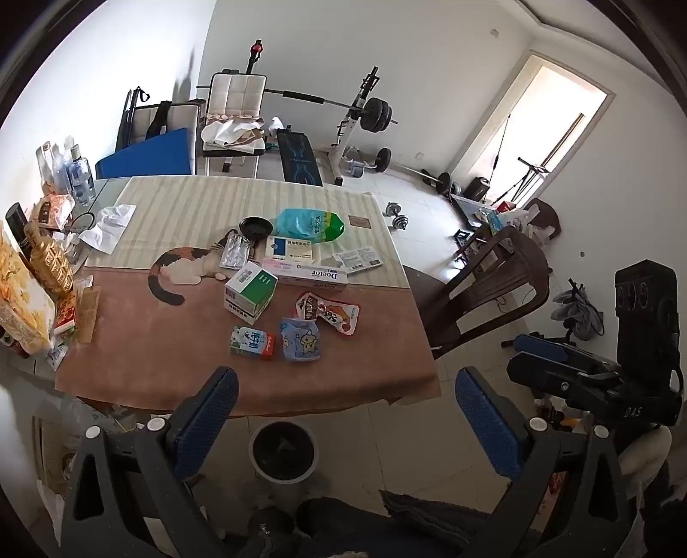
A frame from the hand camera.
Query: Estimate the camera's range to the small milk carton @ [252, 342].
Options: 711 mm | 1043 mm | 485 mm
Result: 485 mm
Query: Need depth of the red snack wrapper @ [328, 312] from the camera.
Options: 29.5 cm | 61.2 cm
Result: 61.2 cm
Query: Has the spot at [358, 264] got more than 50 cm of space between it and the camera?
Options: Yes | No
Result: Yes
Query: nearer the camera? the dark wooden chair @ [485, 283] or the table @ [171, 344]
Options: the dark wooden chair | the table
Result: the table
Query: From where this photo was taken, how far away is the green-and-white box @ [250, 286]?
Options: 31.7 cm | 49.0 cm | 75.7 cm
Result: 49.0 cm
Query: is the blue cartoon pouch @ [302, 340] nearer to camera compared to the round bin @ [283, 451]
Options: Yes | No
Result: Yes
